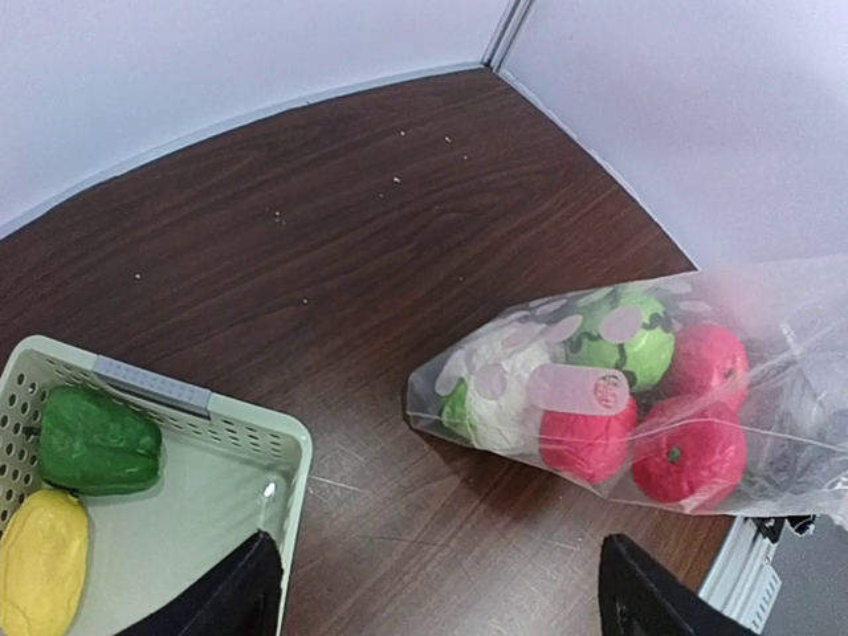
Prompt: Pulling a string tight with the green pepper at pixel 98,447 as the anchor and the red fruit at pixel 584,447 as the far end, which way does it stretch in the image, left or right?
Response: Right

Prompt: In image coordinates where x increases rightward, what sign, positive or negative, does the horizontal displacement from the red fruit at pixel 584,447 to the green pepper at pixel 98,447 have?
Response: Negative

